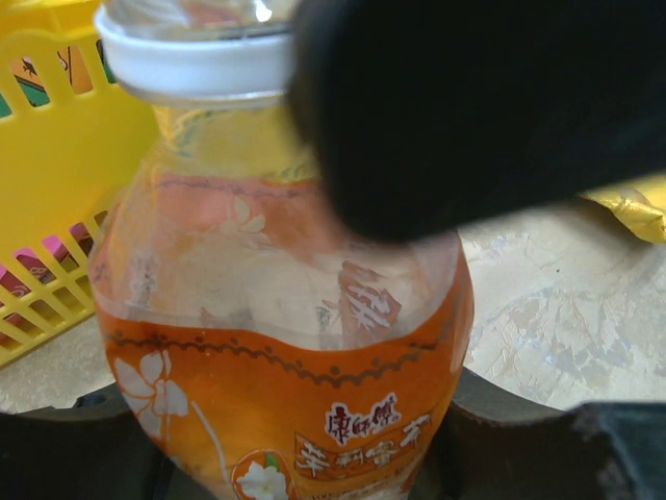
[request] Compute the depth of point column 533, row 289 in camera coordinates. Measure in centimeters. Format: JSON
[reply] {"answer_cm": 39.4}
[request] How far does the camera sit from point column 531, row 320? Measure in centimeters. Format: JSON
[reply] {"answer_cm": 37.2}
[request] Length of the straight line joining point column 118, row 166 and point column 549, row 288? Measure in centimeters. Format: JSON
[reply] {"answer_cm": 38.3}
[request] I'd like the distance from the camera to point column 94, row 93. Measure in centimeters. Format: JSON
[reply] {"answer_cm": 18.5}
[request] What is the depth value of point column 53, row 200? Measure in centimeters. Format: JSON
[reply] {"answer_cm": 21.1}
[request] Answer this for the image: point column 549, row 288 closer to the camera than point column 6, row 213? Format: JSON
[reply] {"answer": false}
